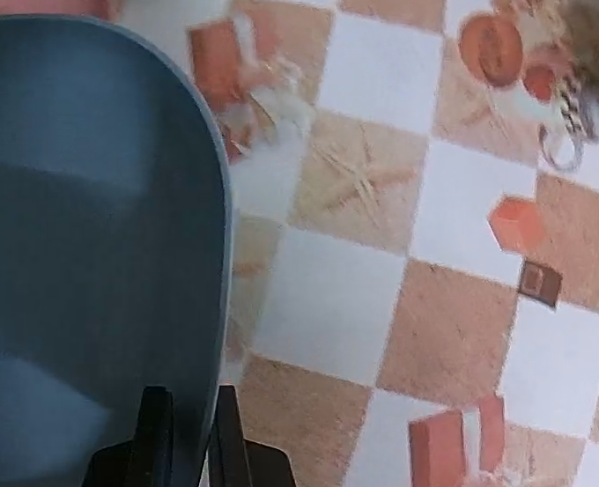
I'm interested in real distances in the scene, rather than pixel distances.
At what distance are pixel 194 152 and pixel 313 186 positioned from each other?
0.493 feet

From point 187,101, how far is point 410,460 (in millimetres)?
201

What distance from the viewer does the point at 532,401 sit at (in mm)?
249

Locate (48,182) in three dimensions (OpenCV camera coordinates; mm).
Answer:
(-64, -16, 130)

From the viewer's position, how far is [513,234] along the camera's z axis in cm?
26.5

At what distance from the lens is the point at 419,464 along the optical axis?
244 millimetres

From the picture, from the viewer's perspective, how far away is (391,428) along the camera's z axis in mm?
248

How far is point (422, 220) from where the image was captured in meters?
0.27

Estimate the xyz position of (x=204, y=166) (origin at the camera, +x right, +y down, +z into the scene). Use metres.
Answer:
(-0.021, -0.018, 0.122)

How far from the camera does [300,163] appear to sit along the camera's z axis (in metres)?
0.27

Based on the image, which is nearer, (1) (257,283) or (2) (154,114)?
(2) (154,114)

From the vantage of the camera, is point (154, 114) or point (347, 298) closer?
point (154, 114)

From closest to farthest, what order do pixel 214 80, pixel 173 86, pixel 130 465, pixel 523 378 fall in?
pixel 130 465 < pixel 173 86 < pixel 523 378 < pixel 214 80

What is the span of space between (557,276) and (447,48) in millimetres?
135

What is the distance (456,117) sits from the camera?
278 mm

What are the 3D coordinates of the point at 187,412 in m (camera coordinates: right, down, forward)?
(-0.025, 0.039, 0.118)

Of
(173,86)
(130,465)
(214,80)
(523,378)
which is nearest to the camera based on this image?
(130,465)

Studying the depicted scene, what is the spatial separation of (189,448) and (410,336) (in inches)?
6.35

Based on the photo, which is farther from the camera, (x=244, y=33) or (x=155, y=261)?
(x=244, y=33)

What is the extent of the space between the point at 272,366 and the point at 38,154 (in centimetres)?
15.9

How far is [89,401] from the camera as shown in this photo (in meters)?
0.13

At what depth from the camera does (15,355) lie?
13.0cm

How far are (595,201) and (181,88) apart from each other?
243mm
